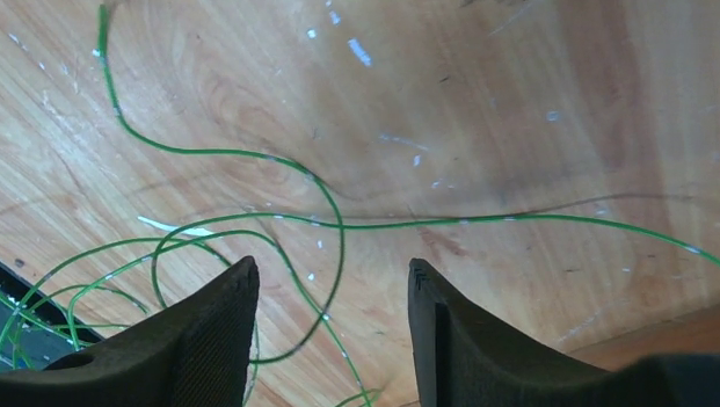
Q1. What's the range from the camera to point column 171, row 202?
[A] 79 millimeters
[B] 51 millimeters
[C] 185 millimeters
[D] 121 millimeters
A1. [C] 185 millimeters

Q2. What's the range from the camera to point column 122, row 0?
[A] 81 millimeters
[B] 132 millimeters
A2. [B] 132 millimeters

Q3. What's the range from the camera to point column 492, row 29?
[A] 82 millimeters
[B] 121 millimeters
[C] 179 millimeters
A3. [B] 121 millimeters

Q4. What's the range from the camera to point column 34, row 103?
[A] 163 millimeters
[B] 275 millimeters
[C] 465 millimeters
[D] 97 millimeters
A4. [A] 163 millimeters

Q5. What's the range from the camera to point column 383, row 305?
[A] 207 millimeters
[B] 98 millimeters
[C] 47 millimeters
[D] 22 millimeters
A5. [A] 207 millimeters

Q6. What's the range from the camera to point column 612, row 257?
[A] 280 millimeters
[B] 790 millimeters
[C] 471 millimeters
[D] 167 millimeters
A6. [D] 167 millimeters

